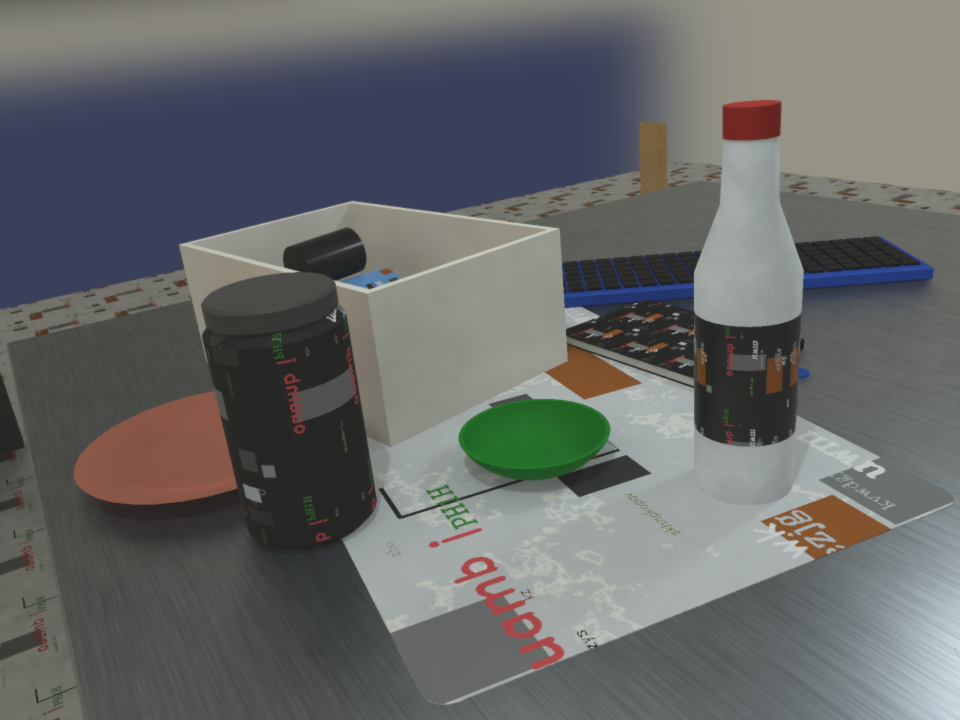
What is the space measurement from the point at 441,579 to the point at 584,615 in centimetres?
8.5

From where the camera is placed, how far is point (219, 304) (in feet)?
1.527

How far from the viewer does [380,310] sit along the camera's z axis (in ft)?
1.925

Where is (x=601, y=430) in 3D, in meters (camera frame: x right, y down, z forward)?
(0.083, 0.048, 0.572)

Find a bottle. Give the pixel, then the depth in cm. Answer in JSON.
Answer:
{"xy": [747, 321], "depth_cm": 46.2}

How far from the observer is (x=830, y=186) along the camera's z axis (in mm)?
5321

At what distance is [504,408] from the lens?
2.012ft

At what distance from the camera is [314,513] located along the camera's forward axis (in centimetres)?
49.2

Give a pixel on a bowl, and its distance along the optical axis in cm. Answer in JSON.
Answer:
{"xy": [534, 438], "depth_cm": 60.3}

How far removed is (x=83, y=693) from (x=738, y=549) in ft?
1.142

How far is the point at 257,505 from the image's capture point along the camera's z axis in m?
0.495

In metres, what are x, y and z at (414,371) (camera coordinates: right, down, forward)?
(-0.049, 0.009, 0.621)

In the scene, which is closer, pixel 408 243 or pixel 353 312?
pixel 353 312

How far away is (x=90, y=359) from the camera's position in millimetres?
873

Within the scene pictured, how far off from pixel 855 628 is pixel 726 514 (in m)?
0.110

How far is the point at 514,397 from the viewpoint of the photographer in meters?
0.682

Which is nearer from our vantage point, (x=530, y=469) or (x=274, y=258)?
(x=530, y=469)

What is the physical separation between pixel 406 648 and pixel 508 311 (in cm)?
32.4

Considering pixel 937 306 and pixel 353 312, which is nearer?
pixel 353 312
